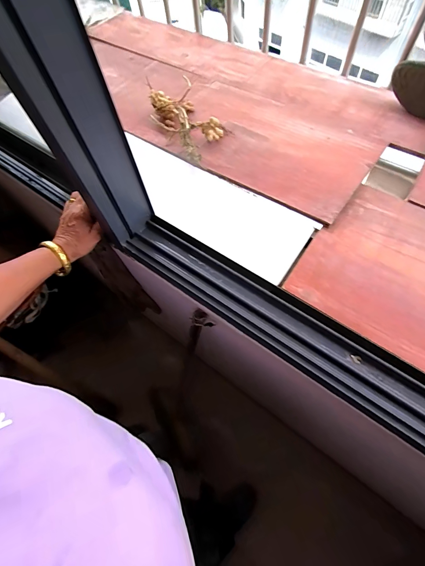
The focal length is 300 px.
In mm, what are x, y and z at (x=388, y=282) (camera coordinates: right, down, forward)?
(264, -5, 449)

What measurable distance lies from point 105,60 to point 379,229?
76.9 centimetres

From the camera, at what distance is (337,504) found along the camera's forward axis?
1223 millimetres

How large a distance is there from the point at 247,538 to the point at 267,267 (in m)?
1.05

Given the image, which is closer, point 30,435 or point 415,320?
point 30,435

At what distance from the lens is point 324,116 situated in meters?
0.61

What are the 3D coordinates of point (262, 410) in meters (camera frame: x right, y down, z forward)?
(0.234, 0.575, 1.490)

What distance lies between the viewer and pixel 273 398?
1.47 meters

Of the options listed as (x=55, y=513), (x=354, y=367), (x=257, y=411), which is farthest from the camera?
(x=257, y=411)

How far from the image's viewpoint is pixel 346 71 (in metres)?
0.67

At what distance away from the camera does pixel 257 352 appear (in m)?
1.50

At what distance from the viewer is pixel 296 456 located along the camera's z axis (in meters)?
1.37

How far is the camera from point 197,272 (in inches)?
19.72

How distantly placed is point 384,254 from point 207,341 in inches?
46.76

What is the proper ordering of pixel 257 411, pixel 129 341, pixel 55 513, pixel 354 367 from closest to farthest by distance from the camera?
pixel 55 513 → pixel 354 367 → pixel 129 341 → pixel 257 411

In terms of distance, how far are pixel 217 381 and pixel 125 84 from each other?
1.34m

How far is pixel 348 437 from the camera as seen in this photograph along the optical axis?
1.27 meters

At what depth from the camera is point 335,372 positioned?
1.399ft

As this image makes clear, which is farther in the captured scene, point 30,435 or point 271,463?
point 271,463

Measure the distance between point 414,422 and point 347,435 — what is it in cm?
102.0

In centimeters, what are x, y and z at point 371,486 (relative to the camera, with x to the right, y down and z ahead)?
(57.3, 71.4, 118.6)

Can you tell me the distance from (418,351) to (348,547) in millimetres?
1099
